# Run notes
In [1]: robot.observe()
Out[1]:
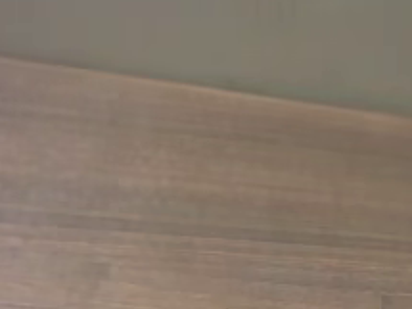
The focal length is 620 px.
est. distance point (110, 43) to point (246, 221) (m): 0.28
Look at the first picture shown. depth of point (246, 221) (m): 0.43
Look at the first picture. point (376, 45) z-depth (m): 0.59
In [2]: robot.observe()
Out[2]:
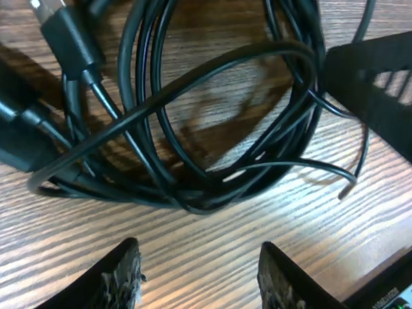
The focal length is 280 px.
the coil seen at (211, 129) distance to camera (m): 0.13
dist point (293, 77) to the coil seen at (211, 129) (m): 0.05
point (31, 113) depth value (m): 0.08
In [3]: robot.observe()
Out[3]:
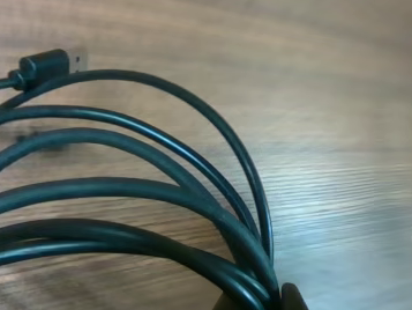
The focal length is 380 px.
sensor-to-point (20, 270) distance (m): 0.19
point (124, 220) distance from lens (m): 0.21
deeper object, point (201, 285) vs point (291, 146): point (291, 146)
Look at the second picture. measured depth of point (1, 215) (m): 0.10
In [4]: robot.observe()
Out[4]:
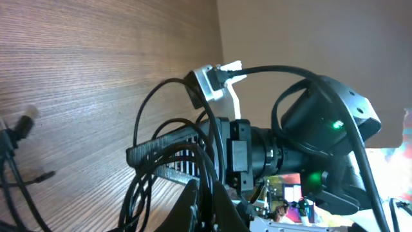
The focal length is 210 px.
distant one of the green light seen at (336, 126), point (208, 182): green light seen at (336, 126)
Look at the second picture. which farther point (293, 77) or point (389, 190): point (389, 190)
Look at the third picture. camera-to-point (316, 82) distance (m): 0.29
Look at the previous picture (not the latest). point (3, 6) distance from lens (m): 0.20
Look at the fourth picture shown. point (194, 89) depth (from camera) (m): 0.23
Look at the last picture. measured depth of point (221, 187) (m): 0.08
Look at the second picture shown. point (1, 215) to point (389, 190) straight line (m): 0.29
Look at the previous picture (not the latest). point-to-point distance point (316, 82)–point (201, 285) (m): 0.18
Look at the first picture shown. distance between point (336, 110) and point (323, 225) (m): 0.20
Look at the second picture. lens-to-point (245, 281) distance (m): 0.19
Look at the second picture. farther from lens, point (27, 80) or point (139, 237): point (139, 237)
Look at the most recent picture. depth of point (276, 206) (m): 2.16
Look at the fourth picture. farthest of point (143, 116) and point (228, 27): point (228, 27)
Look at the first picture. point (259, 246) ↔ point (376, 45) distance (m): 0.28
